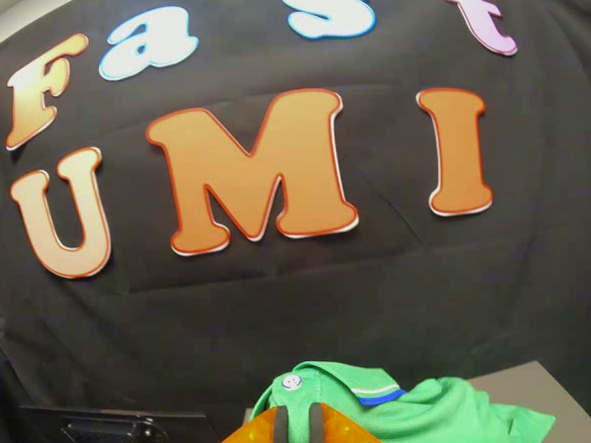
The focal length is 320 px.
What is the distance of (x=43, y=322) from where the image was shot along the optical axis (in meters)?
0.668

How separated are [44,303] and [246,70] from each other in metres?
0.839

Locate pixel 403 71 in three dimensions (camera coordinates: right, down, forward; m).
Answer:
(0.214, -0.362, 0.562)

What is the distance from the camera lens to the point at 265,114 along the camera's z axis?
58.5 cm

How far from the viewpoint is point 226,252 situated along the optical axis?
628 millimetres

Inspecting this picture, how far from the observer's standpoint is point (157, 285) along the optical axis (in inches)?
25.31

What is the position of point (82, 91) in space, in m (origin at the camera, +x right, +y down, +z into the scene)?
(-0.500, -0.387, 0.578)

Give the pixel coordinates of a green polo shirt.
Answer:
(449, 436)

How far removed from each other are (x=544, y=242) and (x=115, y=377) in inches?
47.11

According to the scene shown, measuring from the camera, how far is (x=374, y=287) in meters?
0.629

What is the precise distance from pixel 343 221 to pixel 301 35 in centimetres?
46.1

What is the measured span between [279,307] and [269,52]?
2.003ft

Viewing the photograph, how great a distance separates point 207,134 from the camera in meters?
0.593

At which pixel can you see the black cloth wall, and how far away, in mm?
(549,256), 600 mm

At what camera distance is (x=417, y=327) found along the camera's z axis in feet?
2.094

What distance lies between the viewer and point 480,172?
58.4cm
